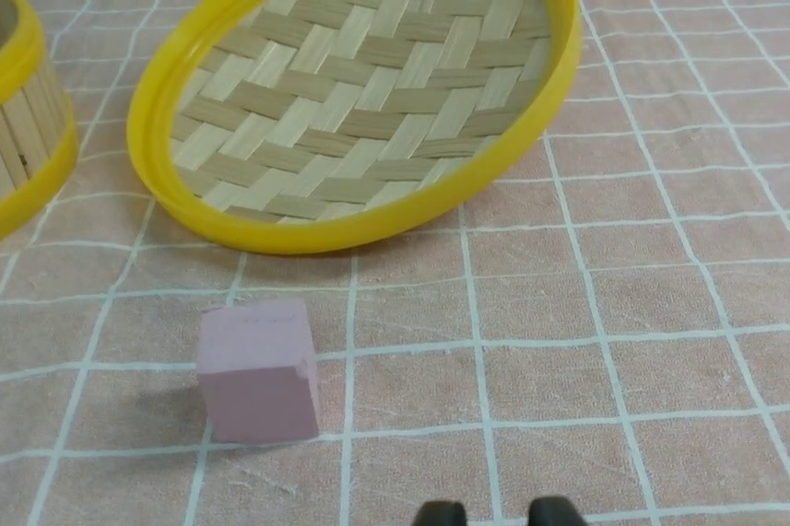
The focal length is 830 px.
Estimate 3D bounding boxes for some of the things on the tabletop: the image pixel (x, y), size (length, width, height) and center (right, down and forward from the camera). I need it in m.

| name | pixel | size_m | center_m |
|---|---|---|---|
| pink cube | [256, 368] | [0.036, 0.032, 0.034] | [-0.043, 0.039, 0.282] |

